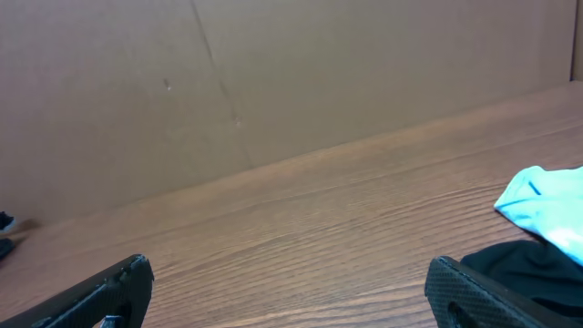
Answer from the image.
Q: Which way should the camera pan to bring the black cloth seen at (529, 265) to the centre of the view, right or left?
a: right b: left
A: a
Q: Placing a thin print of this photo face down on a lightbox and looking down through the paper, which side would the black cloth seen at (529, 265) appear on: left or right?
a: left b: right
A: a
Q: If the centre marker had to be moved to sit on the blue fabric seen at (539, 203), should the marker go right or left?
a: right b: left
A: a
Q: To slide the blue fabric seen at (539, 203) away from the centre of the photo, which side of it should I push, left or right?
a: right b: left
A: b
